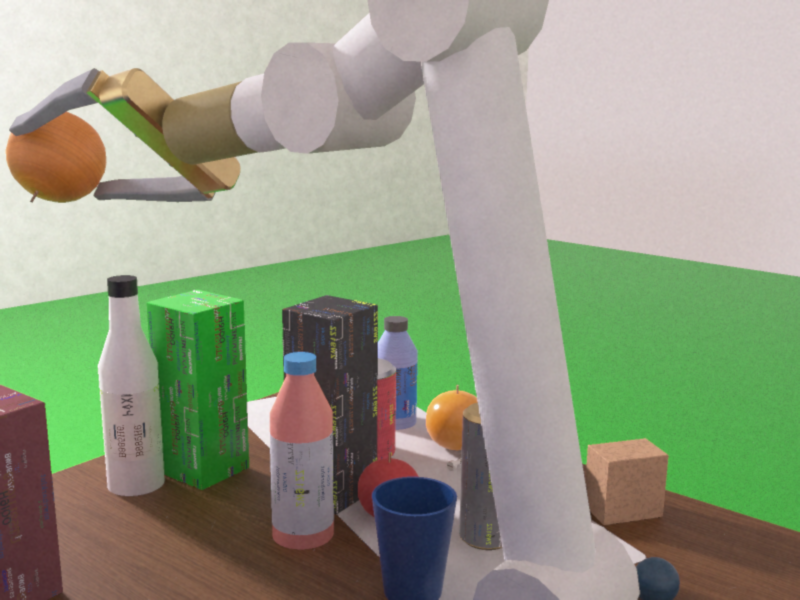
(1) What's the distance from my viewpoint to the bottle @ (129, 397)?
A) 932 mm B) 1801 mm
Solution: A
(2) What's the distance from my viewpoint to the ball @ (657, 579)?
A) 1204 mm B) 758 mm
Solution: B
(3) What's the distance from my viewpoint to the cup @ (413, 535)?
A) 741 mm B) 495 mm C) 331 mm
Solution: A
